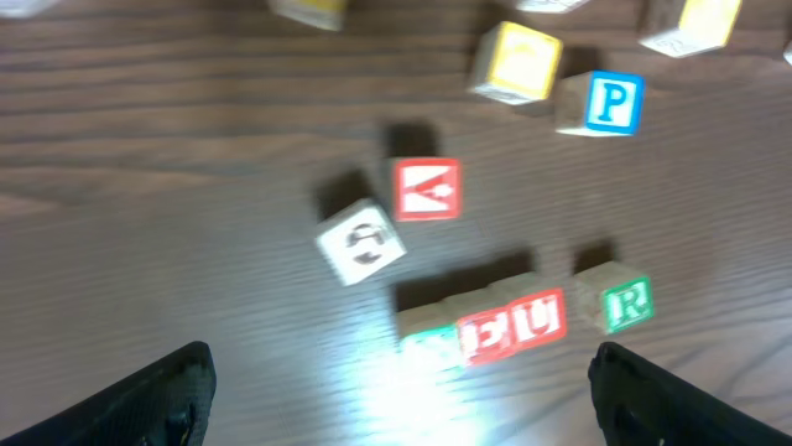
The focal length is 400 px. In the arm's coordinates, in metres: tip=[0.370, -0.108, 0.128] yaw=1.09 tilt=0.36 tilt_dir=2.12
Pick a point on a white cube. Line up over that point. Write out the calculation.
White cube: at (359, 242)
Spot straight below the gripper: (355, 260)
Gap right in the picture ≈ 0.002 m
Gap up in the picture ≈ 0.009 m
Picture right, in the arm's axes = (cos(yaw), sin(yaw)) = (cos(1.09), sin(1.09)) = (0.462, 0.887)
Picture up, in the arm's axes = (-sin(yaw), cos(yaw)) = (-0.887, 0.462)
Move = gap right × picture right + gap up × picture up = 0.002 × (0.462, 0.887) + 0.009 × (-0.887, 0.462) = (-0.007, 0.006) m
Goal = tip + move = (0.370, -0.108) + (-0.007, 0.006) = (0.363, -0.102) m
Distance to move = √((-0.007)² + 0.006²) = 0.009 m
Lined up to begin with (within 0.02 m)? 0.009 < 0.02, so yes
